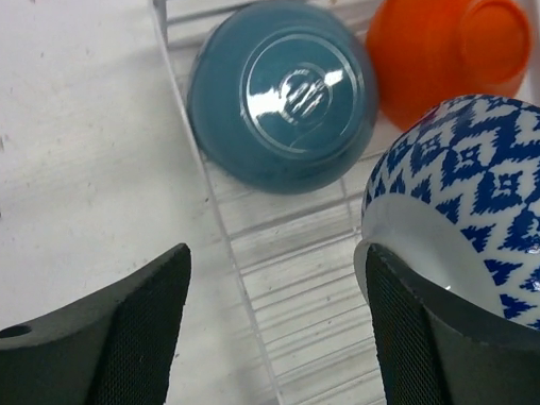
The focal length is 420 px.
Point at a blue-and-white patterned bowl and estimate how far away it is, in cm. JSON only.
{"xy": [499, 201], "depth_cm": 12.4}
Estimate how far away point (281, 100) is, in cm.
21.5
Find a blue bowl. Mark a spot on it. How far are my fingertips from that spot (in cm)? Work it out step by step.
Where the fingertips would meet: at (274, 272), depth: about 14.8 cm
Blue bowl: at (282, 104), depth: about 21.6 cm
Ahead = object depth - fingertip depth = 21.6 - 14.8 = 6.8 cm
Right of the fingertips: about 0.0 cm
Down from the fingertips: about -7.6 cm
Straight-line distance = sqrt(ahead^2 + right^2 + down^2) = sqrt(6.8^2 + 0.0^2 + (-7.6)^2) = 10.2 cm
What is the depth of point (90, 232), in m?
0.285
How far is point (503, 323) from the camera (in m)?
0.080
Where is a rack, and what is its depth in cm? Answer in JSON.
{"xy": [291, 243], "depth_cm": 32.4}
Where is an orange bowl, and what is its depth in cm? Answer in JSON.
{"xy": [450, 35], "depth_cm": 23.8}
